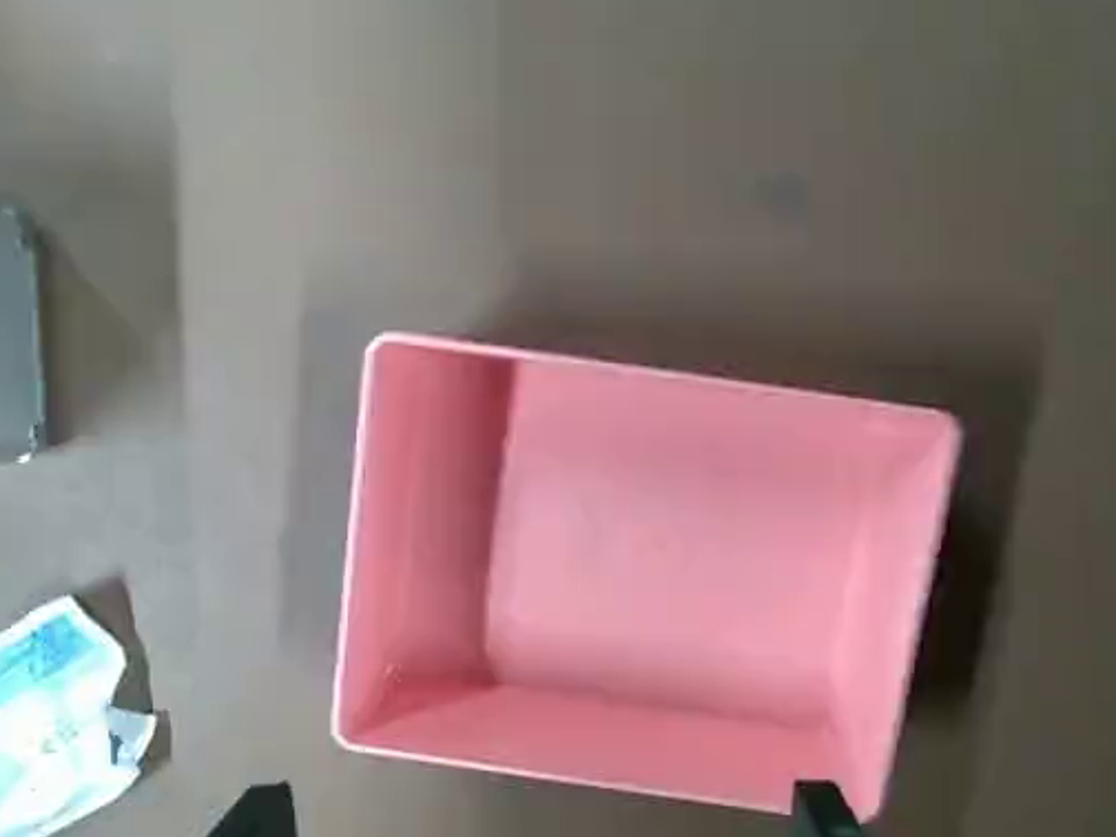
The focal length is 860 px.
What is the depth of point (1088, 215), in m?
0.532
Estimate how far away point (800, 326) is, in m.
0.549
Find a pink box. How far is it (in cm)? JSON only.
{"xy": [632, 576], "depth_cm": 57.5}
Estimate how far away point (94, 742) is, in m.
0.598
